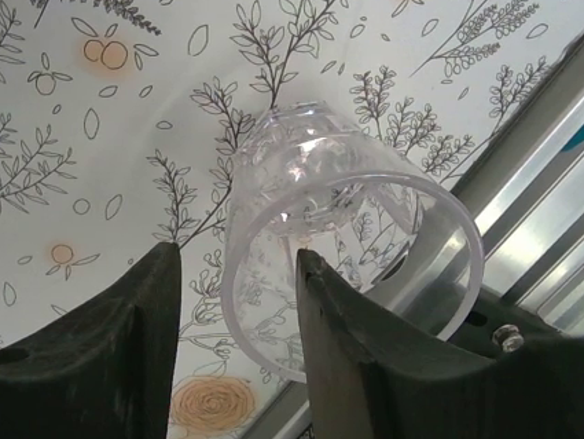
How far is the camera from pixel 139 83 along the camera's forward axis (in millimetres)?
167

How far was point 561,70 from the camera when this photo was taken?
0.636 ft

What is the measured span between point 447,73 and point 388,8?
31mm

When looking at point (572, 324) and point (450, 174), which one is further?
point (572, 324)

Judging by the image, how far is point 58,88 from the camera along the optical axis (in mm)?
163

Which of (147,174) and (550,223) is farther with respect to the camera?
(550,223)

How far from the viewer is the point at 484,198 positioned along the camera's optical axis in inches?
8.53

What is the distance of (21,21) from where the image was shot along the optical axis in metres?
0.151

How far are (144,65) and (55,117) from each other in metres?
0.035

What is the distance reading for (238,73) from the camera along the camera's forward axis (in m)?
0.171

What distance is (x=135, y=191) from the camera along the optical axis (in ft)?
0.614

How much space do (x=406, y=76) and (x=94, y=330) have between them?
13.7 centimetres

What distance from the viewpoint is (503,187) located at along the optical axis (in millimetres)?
214

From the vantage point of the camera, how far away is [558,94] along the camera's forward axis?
0.199m

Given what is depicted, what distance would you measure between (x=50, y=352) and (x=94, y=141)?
116mm

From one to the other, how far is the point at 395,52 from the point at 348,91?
0.75 inches

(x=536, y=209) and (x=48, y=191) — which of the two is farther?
(x=536, y=209)

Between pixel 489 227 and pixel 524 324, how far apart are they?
0.150 ft

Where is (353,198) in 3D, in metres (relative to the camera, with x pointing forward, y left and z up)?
(0.203, -0.022, 0.008)

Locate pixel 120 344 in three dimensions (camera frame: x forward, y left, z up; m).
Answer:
(0.079, 0.026, -0.019)

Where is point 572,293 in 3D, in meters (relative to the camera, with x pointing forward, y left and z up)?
(0.248, -0.120, -0.032)

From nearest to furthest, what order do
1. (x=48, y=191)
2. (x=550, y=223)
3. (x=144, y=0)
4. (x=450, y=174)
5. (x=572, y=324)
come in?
(x=144, y=0) → (x=48, y=191) → (x=450, y=174) → (x=550, y=223) → (x=572, y=324)

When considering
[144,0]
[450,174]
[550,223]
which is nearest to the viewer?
[144,0]
